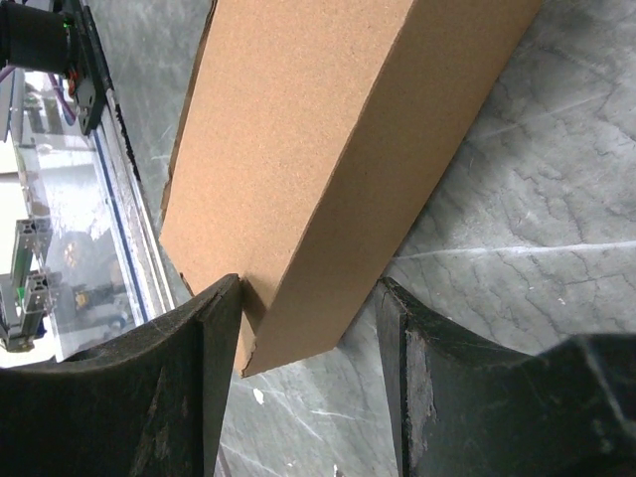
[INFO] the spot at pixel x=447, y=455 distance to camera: 6.9 cm.
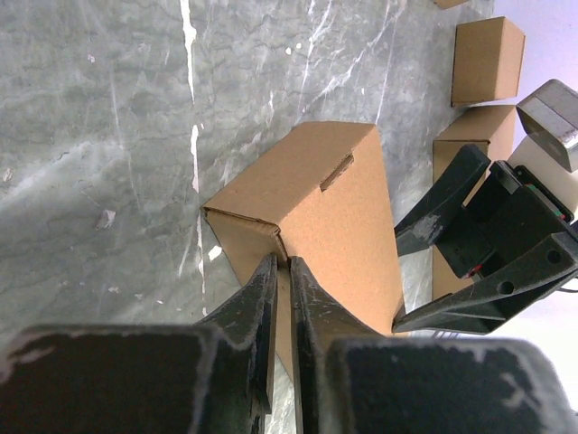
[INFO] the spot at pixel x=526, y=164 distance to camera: 23.7 cm.
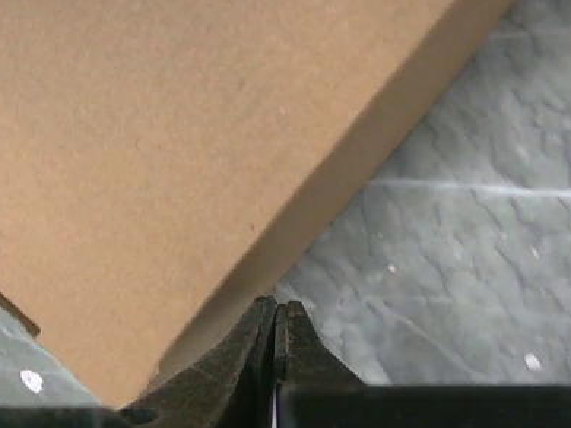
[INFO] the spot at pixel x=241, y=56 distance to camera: 11.4 cm.
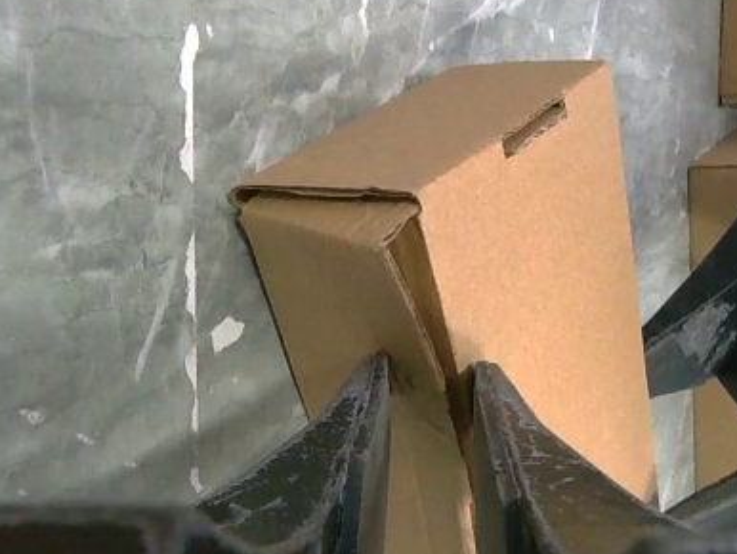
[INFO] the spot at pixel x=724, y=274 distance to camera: 25.1 cm.
